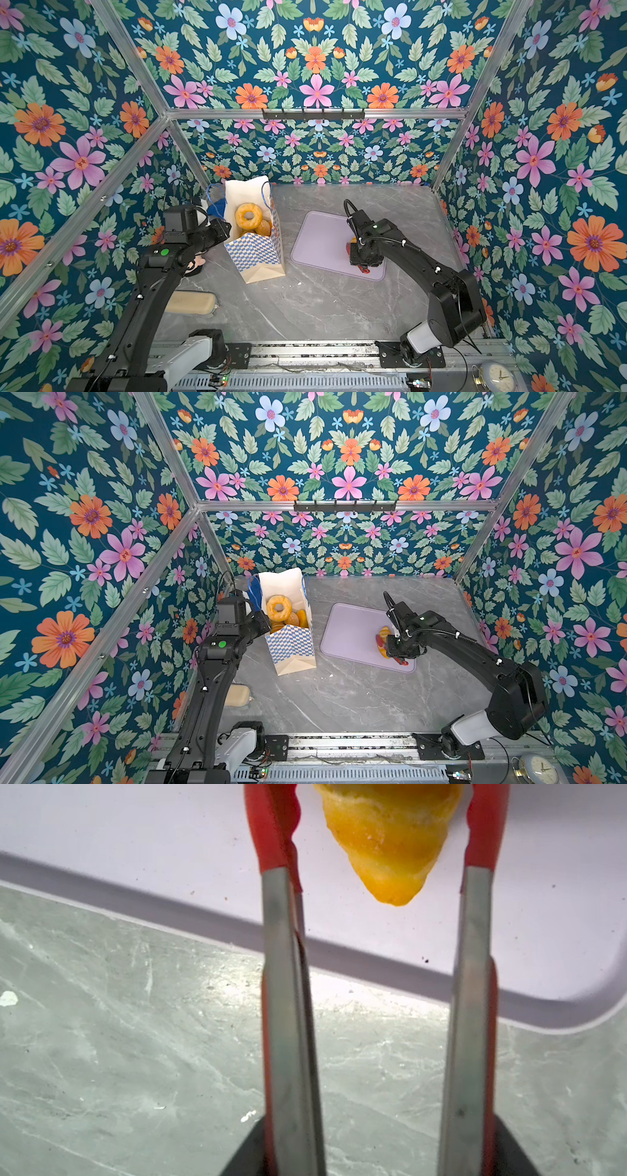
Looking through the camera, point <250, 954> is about 21.2 centimeters away.
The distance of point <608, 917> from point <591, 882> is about 1.7 centimeters.
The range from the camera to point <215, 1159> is 27.7 centimeters.
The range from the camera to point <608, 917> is 15.7 centimeters.
